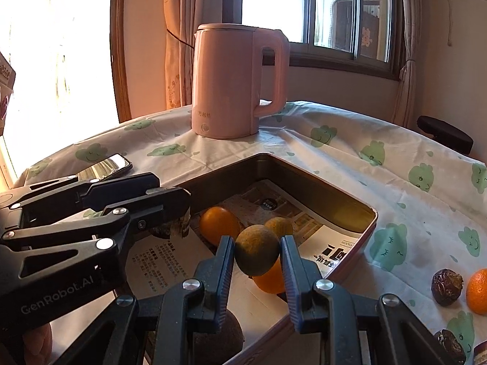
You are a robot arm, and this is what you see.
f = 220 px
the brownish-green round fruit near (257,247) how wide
0.026 metres

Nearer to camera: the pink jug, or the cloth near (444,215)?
the cloth

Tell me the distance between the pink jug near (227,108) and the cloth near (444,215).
0.393 metres

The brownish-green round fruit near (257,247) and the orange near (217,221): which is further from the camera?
the orange

